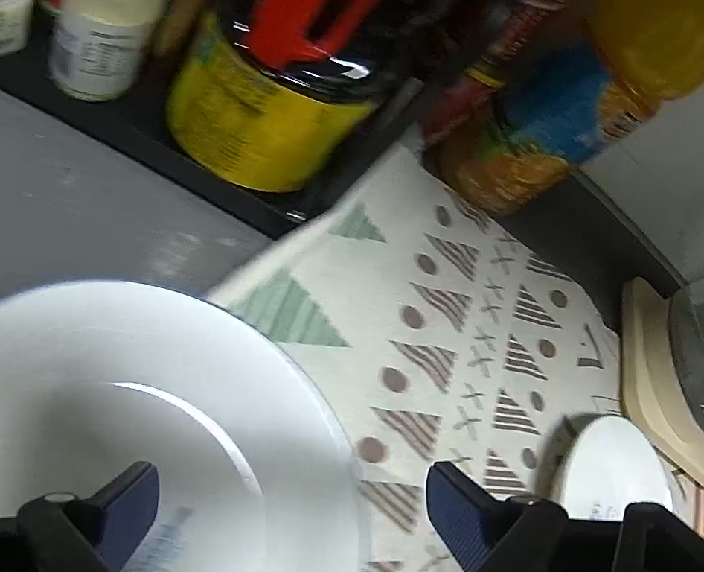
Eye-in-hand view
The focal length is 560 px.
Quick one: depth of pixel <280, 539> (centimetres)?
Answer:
Pixel <280, 539> sits about 22.9 centimetres away.
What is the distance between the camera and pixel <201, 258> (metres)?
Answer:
Its depth is about 0.284 metres.
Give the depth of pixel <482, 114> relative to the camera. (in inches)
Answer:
Approximately 14.7 inches.
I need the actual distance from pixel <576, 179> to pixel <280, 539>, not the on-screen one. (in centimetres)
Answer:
Looks like 38.2 centimetres.
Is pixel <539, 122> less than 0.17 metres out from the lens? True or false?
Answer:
False
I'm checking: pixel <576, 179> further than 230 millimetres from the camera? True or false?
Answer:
True
